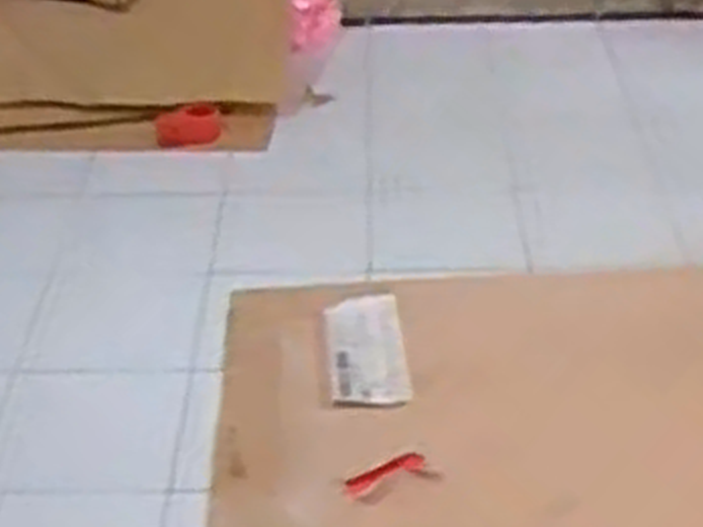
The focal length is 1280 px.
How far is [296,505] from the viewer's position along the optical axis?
56.7 centimetres

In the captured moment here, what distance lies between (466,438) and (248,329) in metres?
0.154

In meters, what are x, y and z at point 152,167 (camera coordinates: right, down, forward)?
(-0.417, -0.201, 2.727)

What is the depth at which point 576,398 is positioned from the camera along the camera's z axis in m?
0.622

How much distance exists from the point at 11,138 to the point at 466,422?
7.942 feet

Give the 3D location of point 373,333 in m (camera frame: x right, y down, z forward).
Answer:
(0.012, 0.037, 0.675)

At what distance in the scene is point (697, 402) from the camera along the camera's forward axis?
0.615 meters

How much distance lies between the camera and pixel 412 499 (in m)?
0.567

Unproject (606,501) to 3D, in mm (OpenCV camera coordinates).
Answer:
(113, 105, 562)

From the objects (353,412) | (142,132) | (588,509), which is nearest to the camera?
(588,509)

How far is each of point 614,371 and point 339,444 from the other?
148mm

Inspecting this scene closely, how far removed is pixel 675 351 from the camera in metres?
0.655

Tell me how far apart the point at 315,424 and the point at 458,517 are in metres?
0.093

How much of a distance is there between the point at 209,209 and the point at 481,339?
1.938 meters

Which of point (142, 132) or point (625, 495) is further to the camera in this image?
point (142, 132)

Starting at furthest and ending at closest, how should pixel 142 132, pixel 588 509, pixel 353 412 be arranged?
1. pixel 142 132
2. pixel 353 412
3. pixel 588 509

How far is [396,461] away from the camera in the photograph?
587 millimetres

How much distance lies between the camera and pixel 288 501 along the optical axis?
0.568m

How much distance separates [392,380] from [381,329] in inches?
1.47

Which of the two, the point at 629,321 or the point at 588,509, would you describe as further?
the point at 629,321

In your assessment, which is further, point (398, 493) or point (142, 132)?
point (142, 132)

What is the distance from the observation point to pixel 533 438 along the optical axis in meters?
0.596

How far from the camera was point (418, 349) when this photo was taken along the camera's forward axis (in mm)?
673
